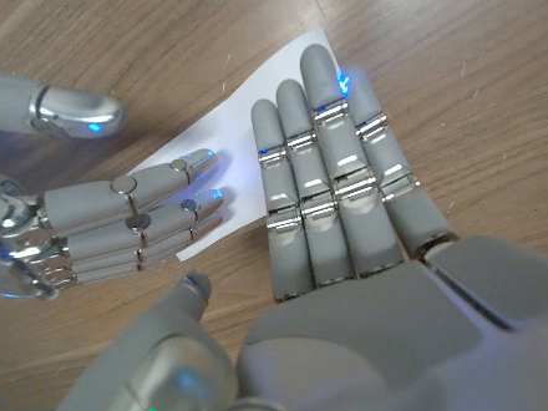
- checking depth order, the surface at (427, 0) or the surface at (448, 165) nearer the camera?
- the surface at (427, 0)
- Give the depth of the surface at (547, 142) relative to the camera.
- approx. 16.7 cm
- Tell me how far it is between the surface at (427, 0) and the surface at (547, 142).
- approx. 10.9 cm
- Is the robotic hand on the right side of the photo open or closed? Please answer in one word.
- Open
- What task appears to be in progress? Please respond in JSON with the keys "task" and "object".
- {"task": "handling or positioning a sheet with two robotic hands", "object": "white sheet"}
- Estimate how far from the lens the paper at (244, 99) is.
- approx. 19.9 cm
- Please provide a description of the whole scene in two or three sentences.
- Two grey robotic hands with shiny metallic joints are seen above a brown wood-grain surface. A white sheet lies on the surface, partly beneath the fingers of both hands. Small blue lights or reflections are visible on several of the fingers.
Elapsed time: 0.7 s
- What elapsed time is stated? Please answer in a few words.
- 0.7 seconds
